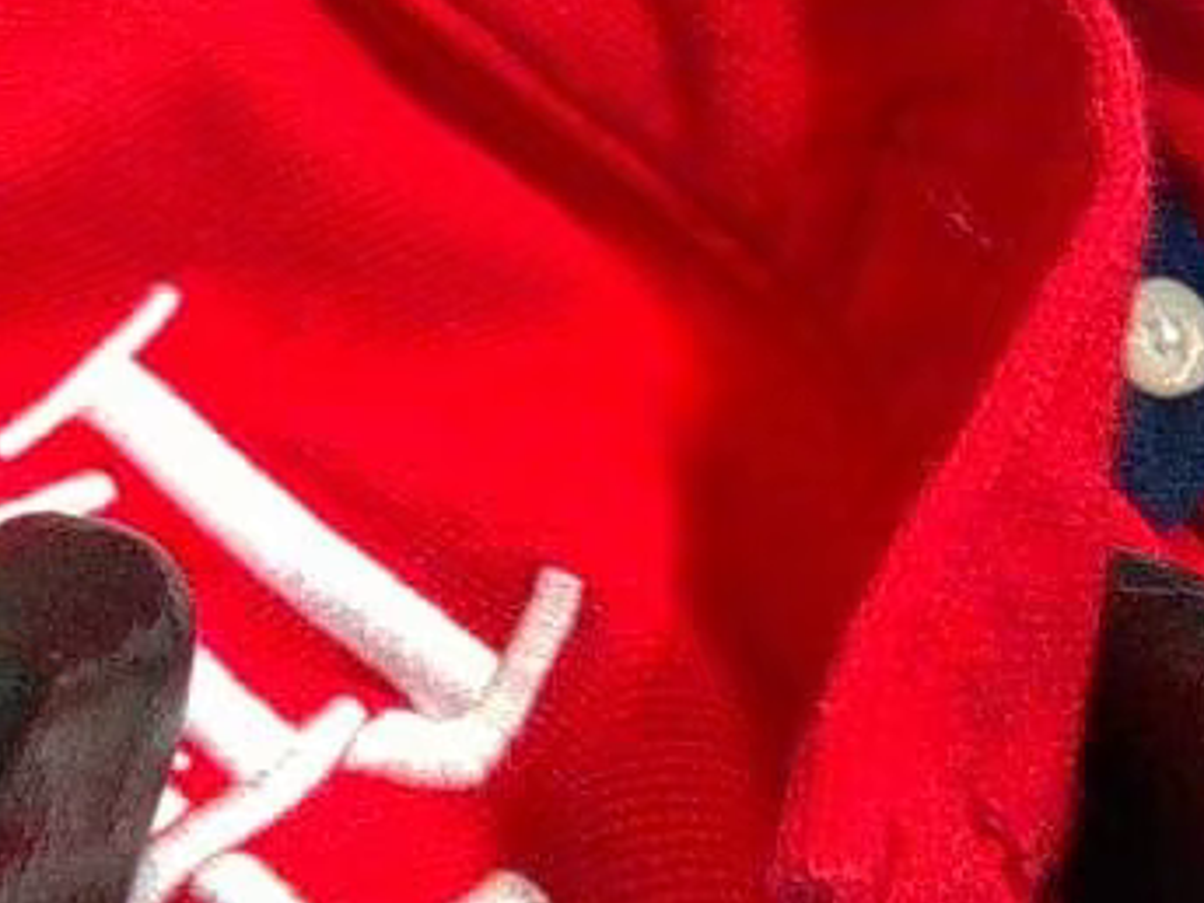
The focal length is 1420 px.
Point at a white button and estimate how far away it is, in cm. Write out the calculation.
Position in the image: (1174, 355)
Endpoints: (1172, 278), (1172, 397)
Span in the image = 397 - 278 = 119 px
Real span: about 1.2 cm
Depth = focal length * real span / span in the image = 1420 * 1.2 / 119 = 14.3 cm
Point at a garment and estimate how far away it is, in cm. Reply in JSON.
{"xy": [505, 138], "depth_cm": 12.3}
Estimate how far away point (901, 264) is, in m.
0.106
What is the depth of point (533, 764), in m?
0.100
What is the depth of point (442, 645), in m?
0.106
